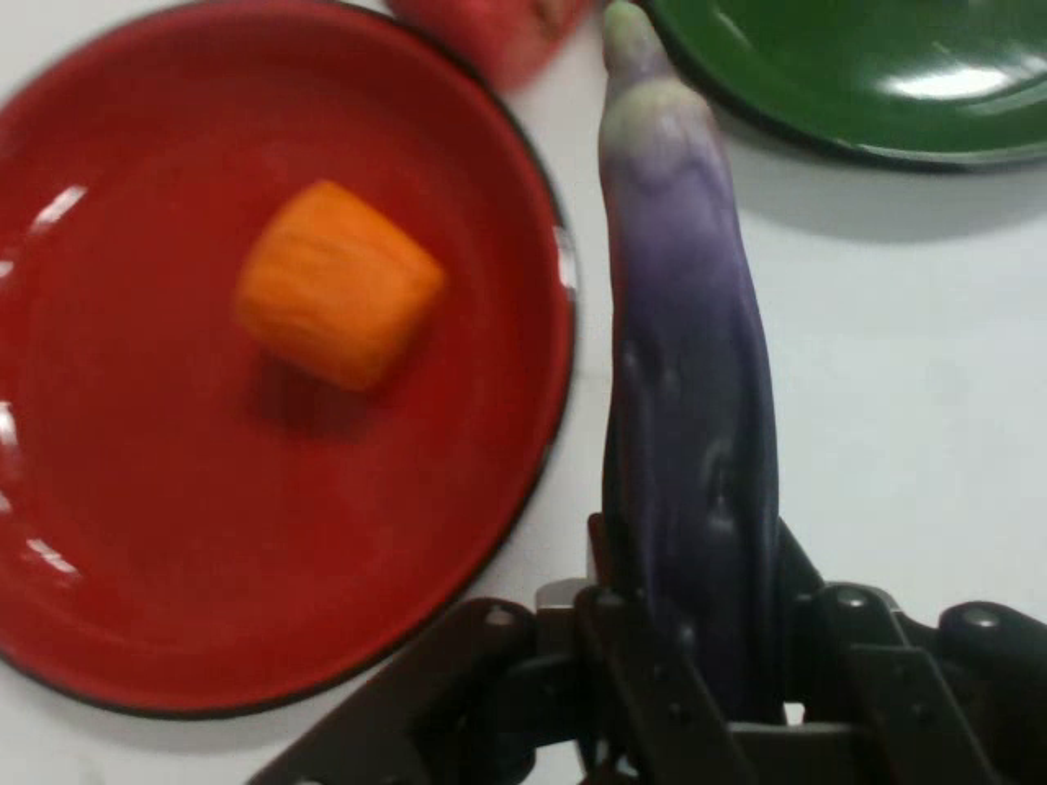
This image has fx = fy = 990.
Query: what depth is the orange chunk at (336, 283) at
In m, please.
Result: 0.288 m.
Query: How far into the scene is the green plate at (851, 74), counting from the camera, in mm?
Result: 334 mm.
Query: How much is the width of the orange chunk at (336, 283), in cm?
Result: 5.2 cm.
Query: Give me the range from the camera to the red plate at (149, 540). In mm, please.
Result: 320 mm.
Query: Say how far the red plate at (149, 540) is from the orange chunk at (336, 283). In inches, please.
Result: 4.2 in.
